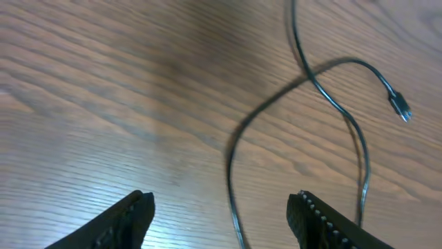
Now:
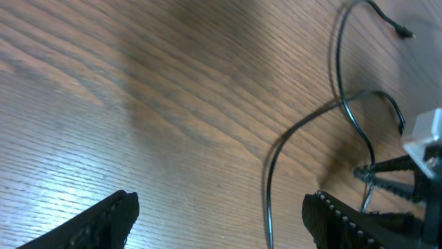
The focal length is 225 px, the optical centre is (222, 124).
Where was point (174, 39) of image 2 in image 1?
[101, 36]
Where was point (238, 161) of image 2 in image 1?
[194, 155]
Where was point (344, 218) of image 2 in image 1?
on the gripper
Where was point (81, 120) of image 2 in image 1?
[11, 130]
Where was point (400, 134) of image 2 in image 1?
[391, 106]
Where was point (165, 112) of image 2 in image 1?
[102, 112]
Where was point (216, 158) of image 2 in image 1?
[167, 154]
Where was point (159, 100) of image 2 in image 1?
[93, 101]
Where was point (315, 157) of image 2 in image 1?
[287, 142]
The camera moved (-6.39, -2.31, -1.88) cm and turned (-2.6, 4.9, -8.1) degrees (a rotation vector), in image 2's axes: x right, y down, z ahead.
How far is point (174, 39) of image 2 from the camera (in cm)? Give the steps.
Same point in image 1: (101, 36)
Lens distortion: small
Corrected for the turn = (101, 36) rotated by (2.6, -4.9, 8.1) degrees = (88, 0)
Parallax in x = 88 - 174 = -86 px
Pixels from centre = 88 - 222 = -134 px
Depth = (focal length · move right - pixels from centre · move ahead) / parallax = (225 · (-6.39) - (-134) · (-1.88)) / (-86) = (-1437.75 - 251.92) / (-86) = -1689.67 / (-86) = 19.6 cm
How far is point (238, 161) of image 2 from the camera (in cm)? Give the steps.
Same point in image 1: (194, 155)
Lens distortion: small
Corrected for the turn = (194, 155) rotated by (2.6, -4.9, 8.1) degrees = (171, 139)
Parallax in x = 171 - 238 = -67 px
Pixels from centre = 171 - 222 = -51 px
Depth = (focal length · move right - pixels from centre · move ahead) / parallax = (225 · (-6.39) - (-51) · (-1.88)) / (-67) = (-1437.75 - 95.88) / (-67) = -1533.63 / (-67) = 22.9 cm
